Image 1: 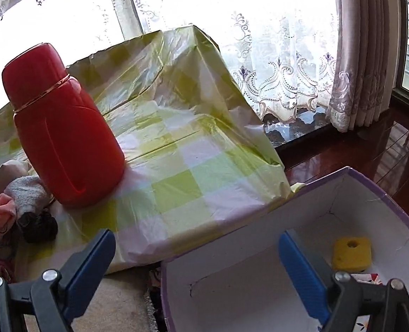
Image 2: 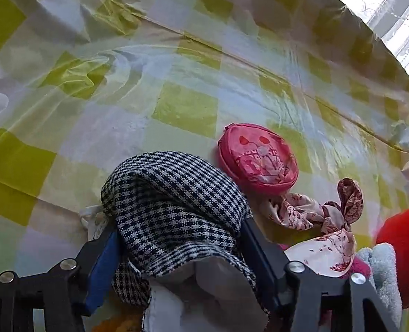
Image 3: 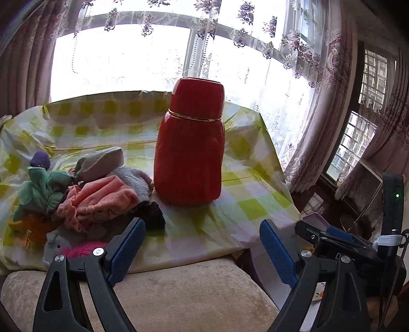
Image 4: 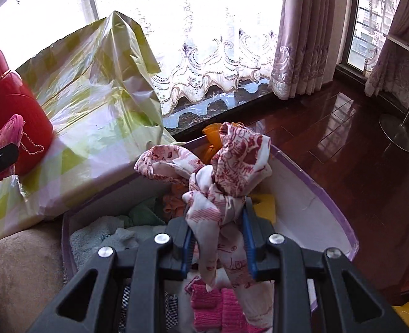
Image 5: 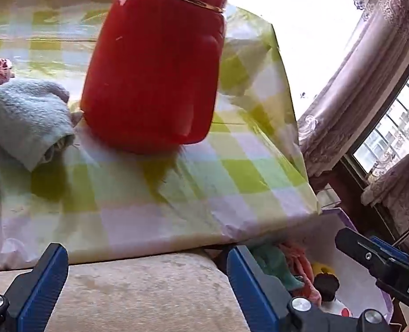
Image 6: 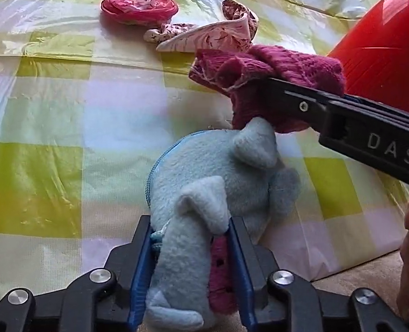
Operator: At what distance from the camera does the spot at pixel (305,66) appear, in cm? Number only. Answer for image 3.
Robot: 78.4
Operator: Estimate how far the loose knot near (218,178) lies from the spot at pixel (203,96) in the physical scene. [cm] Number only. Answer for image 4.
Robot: 104.0
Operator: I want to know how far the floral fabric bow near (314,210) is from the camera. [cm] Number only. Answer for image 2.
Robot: 17.2
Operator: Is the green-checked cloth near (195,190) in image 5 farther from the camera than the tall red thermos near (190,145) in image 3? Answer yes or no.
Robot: Yes.
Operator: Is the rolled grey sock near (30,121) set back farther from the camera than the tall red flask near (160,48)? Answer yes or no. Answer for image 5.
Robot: No.
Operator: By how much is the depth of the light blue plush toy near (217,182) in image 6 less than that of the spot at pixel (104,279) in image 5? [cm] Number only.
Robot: 3.6
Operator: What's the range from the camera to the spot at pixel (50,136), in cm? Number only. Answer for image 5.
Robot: 18.7
